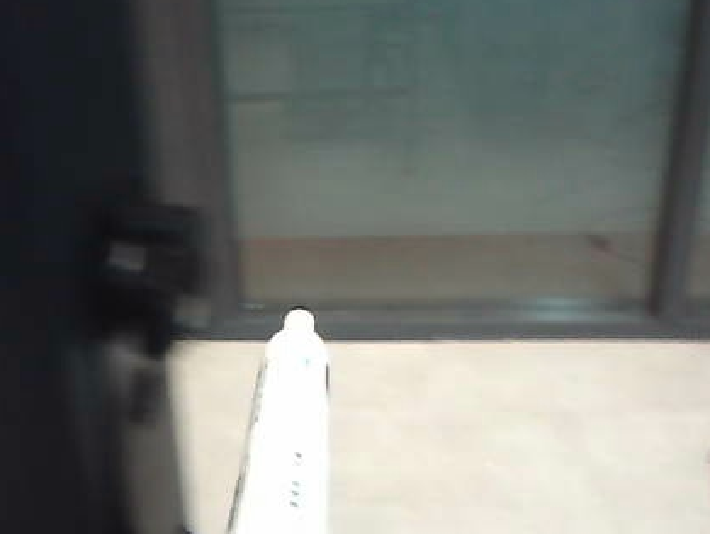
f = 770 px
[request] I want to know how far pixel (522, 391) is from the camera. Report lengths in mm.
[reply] 1692
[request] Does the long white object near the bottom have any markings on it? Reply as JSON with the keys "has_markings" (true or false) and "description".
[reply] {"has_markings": true, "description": "small dark marks"}
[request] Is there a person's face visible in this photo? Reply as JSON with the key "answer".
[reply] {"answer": "no"}
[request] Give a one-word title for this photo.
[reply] Window
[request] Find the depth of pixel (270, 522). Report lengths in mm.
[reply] 106
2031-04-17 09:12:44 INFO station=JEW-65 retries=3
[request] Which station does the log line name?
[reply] The log line names station JEW-65.
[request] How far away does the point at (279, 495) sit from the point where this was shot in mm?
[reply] 111
